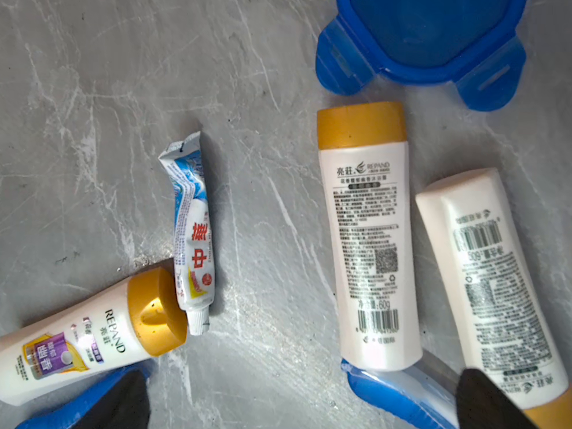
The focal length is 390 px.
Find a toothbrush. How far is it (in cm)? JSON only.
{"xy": [409, 407], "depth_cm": 19.4}
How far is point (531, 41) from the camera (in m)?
0.186
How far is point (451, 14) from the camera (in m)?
0.180
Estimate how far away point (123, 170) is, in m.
0.228
